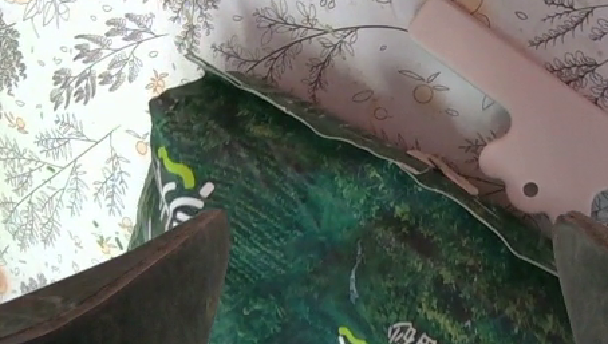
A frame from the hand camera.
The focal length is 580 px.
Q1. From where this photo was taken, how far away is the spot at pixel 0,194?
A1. 44.2 centimeters

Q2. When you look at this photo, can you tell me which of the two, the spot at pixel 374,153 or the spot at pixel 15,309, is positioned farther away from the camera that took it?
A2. the spot at pixel 374,153

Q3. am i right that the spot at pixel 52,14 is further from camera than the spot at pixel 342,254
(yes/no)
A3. yes

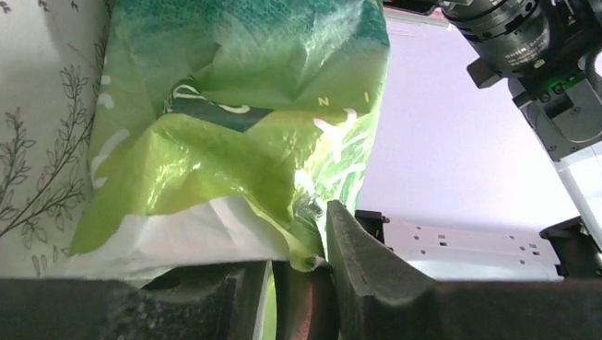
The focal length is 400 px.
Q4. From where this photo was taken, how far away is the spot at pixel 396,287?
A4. 7.1 centimeters

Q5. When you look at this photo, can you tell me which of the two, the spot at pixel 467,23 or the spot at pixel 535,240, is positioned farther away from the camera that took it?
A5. the spot at pixel 535,240

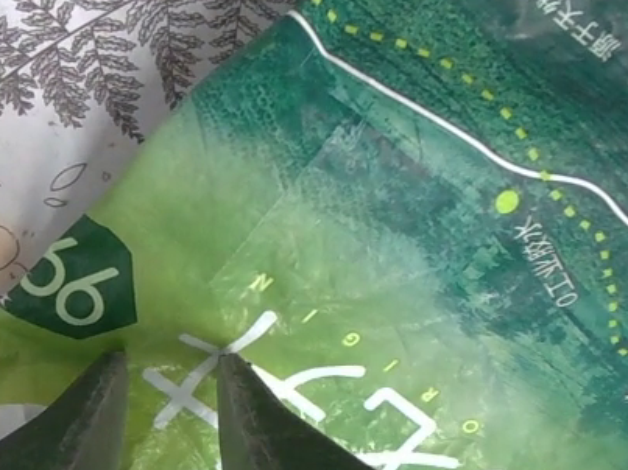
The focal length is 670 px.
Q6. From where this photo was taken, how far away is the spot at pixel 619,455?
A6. 17.0 centimeters

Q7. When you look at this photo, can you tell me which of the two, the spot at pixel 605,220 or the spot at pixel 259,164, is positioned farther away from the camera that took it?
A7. the spot at pixel 605,220

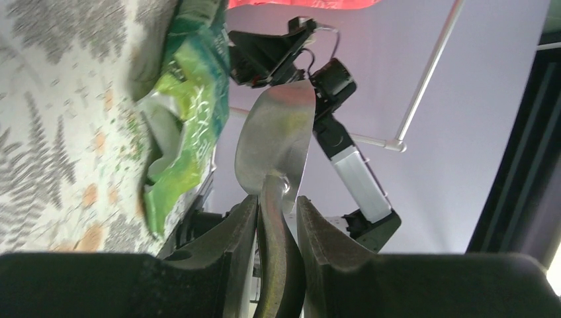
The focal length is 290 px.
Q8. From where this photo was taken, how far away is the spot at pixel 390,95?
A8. 87.5 centimeters

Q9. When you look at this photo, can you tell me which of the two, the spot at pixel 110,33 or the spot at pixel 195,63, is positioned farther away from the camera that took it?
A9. the spot at pixel 195,63

